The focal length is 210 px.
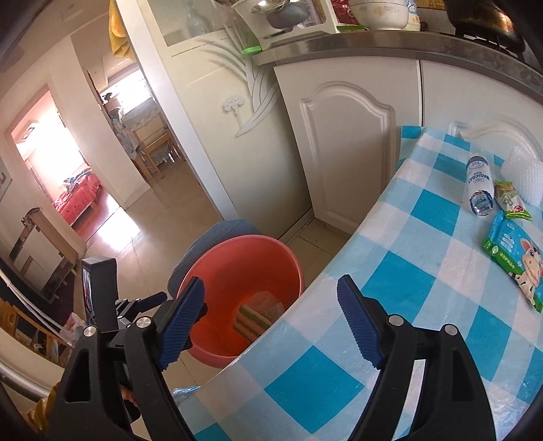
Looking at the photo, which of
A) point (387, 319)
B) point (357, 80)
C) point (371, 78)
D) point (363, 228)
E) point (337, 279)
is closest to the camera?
point (387, 319)

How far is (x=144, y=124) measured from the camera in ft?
5.653

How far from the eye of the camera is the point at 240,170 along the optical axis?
67.3 centimetres

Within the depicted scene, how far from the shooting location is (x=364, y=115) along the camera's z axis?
0.405 metres

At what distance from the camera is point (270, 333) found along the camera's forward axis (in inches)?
6.36

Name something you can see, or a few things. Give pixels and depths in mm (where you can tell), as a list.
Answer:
- red basin [217,264]: 384 mm
- striped sponge [249,318]: 387 mm
- bottle [479,185]

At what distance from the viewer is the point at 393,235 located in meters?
0.187

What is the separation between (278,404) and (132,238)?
188.2 cm

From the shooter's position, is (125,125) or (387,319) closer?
(387,319)

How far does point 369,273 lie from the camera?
0.562ft

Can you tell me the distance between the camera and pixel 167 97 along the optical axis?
0.395 meters

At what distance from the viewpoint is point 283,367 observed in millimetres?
138

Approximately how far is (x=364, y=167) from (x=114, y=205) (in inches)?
121.87

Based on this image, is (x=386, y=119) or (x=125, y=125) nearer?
(x=386, y=119)

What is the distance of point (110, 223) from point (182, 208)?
1.327 meters

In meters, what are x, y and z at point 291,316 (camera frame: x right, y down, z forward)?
(0.016, 0.079, 0.167)

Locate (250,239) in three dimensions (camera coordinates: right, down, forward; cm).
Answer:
(-4.0, 2.5, 36.1)

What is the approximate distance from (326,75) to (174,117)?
38.6 centimetres
